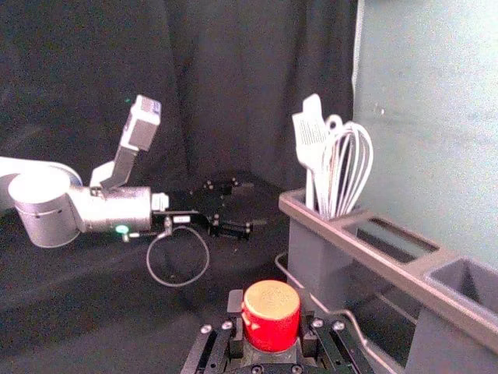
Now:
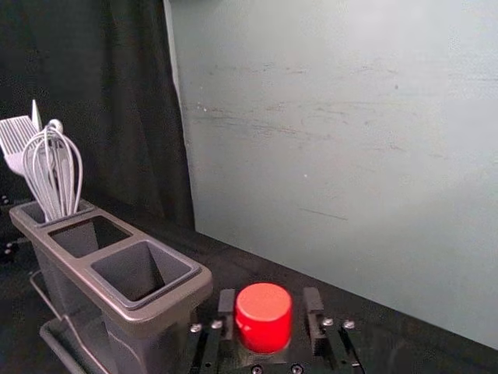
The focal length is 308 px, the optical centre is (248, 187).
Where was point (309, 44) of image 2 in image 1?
out of view
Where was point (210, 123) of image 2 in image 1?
[386, 126]
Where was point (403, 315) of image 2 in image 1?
out of view
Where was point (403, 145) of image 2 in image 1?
out of view
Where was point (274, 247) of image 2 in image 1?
hidden
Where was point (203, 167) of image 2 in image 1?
hidden
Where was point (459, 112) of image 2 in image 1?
out of view
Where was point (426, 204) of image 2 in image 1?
out of view
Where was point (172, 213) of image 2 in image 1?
hidden
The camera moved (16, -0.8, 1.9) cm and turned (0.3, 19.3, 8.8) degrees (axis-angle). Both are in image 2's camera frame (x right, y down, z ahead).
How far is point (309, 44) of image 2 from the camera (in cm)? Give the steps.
In image 1: out of view, so can't triangulate
Estimated depth ~ 63.6 cm
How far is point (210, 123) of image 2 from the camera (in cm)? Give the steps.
In image 1: (386, 126)
Lens distortion: small
With the camera's turn undone = (386, 126) rotated by (-0.3, -19.3, -8.8) degrees = (265, 121)
Parallax in x = 265 - 210 = 55 px
Pixels from centre = 265 - 248 = 17 px
Depth = (focal length * move right - pixels from centre * move ahead) / parallax = (308 * 16 - 17 * 1.9) / 55 = (4928 - 32.3) / 55 = 4895.7 / 55 = 89.0 cm
